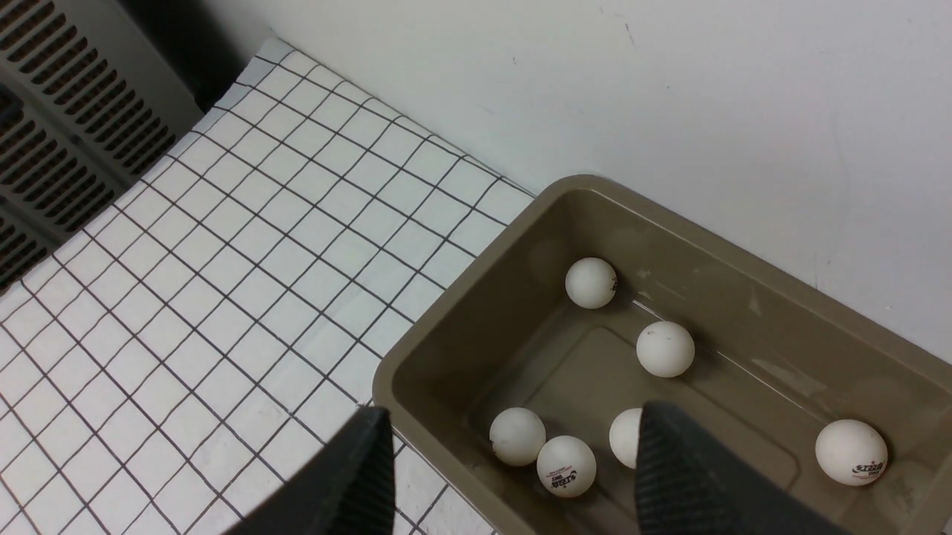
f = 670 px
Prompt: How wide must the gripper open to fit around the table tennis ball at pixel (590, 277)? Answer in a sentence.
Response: The real-world width of the table tennis ball at pixel (590, 277) is close to 3.9 cm.

